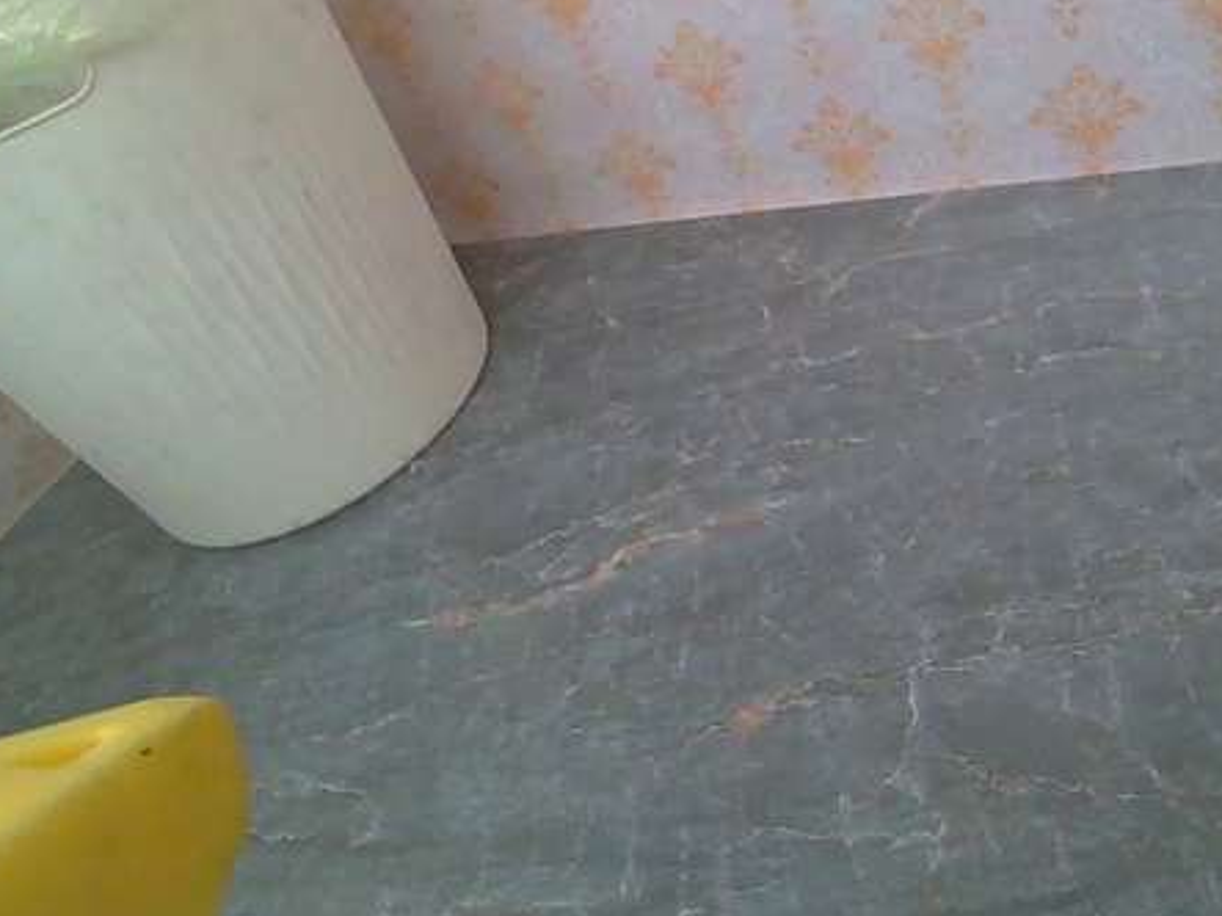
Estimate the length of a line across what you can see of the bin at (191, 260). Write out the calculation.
Physical size: about 24.2 cm
Edges: (70, 83), (380, 479)
Size in the image = sqrt((380 - 70)^2 + (479 - 83)^2) = 503 px
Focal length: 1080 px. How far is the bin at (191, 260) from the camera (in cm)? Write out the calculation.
Depth = focal length * physical size / size in the image = 1080 * 24.2 / 503 = 52.0 cm
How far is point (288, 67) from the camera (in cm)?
49.8
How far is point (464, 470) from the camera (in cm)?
57.0
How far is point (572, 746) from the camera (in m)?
0.415
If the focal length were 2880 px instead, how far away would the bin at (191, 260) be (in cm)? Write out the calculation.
Depth = focal length * physical size / size in the image = 2880 * 24.2 / 503 = 138.6 cm
